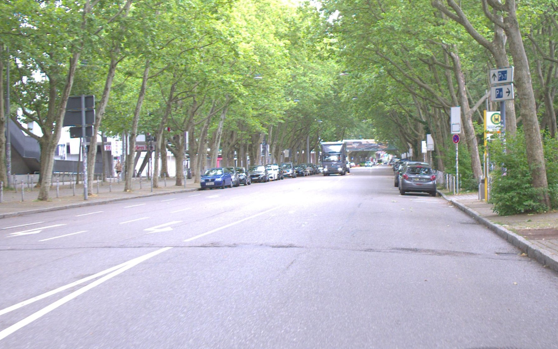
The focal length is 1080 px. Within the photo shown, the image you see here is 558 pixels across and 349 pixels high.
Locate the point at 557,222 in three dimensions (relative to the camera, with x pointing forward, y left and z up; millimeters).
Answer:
(25785, -6659, -1144)

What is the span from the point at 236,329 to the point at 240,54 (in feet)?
194

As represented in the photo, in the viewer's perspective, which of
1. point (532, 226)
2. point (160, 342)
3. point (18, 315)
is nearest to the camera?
point (160, 342)

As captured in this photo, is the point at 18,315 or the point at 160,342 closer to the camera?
the point at 160,342

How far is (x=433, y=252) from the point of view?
18296mm

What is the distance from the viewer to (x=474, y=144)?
187 feet

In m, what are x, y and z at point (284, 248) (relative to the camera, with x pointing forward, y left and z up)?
(18.09, -0.09, -1.23)

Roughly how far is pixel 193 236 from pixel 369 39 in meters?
39.9

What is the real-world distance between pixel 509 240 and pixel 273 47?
51.2 metres

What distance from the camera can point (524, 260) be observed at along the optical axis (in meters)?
17.7

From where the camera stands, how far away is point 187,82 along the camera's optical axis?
65.4m

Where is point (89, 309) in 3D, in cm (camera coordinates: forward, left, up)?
(1070, 188, -133)

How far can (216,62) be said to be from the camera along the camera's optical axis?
221 feet

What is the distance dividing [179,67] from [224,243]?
1845 inches

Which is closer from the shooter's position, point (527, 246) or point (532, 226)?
point (527, 246)

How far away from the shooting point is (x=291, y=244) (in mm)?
18660

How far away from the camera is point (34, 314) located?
10338 millimetres

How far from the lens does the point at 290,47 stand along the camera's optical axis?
254ft

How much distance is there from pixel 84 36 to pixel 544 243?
25.9 meters

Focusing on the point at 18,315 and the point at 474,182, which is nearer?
the point at 18,315

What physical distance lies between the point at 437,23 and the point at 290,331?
43977mm

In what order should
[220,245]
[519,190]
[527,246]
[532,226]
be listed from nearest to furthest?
[220,245] < [527,246] < [532,226] < [519,190]

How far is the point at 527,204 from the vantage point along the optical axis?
28.2 meters
